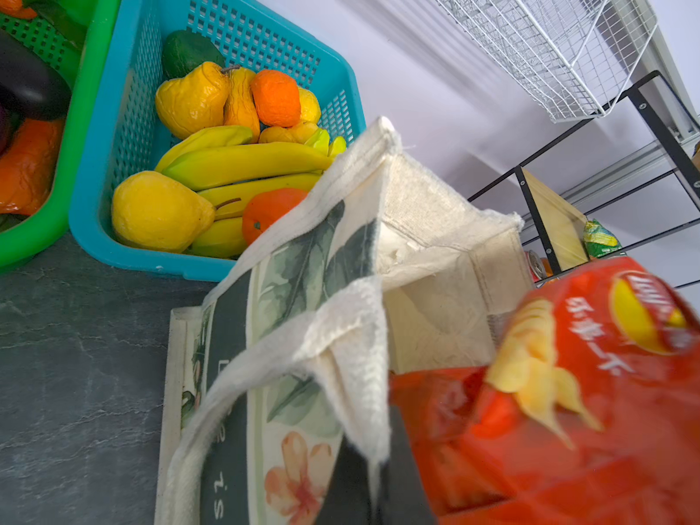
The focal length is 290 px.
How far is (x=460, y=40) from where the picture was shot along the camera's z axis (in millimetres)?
431

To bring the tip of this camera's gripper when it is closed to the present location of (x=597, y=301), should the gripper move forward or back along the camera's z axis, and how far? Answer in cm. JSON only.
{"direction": "forward", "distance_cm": 2.3}

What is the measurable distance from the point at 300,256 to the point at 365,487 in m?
0.08

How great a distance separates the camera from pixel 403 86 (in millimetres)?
483

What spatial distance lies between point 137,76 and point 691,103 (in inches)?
34.89

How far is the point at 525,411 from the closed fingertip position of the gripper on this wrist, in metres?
0.06

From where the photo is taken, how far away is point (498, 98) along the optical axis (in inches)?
20.23

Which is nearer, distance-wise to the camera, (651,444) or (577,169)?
(651,444)

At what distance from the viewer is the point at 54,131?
26.3 centimetres

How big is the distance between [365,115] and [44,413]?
0.52 m

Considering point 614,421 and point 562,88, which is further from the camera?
point 562,88

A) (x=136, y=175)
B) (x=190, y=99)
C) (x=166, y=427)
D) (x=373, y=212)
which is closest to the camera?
(x=373, y=212)

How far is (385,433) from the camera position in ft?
0.22

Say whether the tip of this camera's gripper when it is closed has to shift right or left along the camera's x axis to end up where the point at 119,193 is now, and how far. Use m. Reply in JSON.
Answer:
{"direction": "left", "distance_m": 0.159}

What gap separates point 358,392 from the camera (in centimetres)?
7.0

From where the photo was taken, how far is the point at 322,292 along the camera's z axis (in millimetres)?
98

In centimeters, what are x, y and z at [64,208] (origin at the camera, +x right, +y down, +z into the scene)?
(-17.4, -3.1, 19.0)

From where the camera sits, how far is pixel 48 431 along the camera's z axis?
22.3cm

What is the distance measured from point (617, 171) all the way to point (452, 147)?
1.418ft

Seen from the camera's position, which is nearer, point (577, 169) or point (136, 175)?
point (136, 175)

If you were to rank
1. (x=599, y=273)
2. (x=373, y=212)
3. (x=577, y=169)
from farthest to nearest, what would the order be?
(x=577, y=169)
(x=599, y=273)
(x=373, y=212)

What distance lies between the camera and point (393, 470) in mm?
66

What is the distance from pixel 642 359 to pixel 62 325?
366 mm

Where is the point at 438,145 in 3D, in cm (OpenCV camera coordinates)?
(18.4, -22.5, 59.5)

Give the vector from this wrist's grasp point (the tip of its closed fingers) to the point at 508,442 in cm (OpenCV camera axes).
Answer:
(5.1, 0.9, 0.6)

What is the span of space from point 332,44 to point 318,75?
4.3cm

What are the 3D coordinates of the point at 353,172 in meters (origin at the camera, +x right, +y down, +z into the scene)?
(0.002, -0.029, 0.102)
